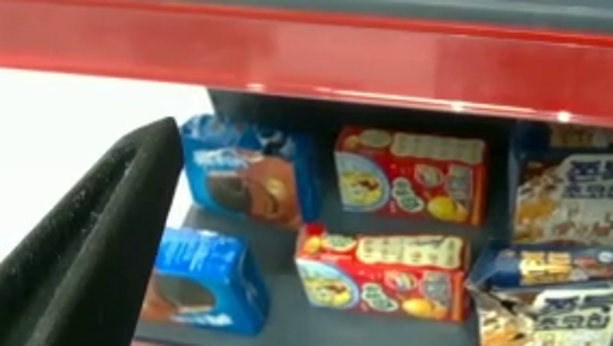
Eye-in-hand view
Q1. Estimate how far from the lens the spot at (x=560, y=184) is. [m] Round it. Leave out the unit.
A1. 0.56

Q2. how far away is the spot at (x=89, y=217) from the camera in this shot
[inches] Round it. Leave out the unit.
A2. 4

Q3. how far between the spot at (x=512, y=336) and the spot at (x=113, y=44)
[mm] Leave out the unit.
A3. 348

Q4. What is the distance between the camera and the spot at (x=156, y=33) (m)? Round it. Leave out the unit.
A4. 0.33

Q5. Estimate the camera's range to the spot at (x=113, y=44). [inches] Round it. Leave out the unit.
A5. 14

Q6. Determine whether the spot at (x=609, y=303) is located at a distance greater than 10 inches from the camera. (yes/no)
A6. yes

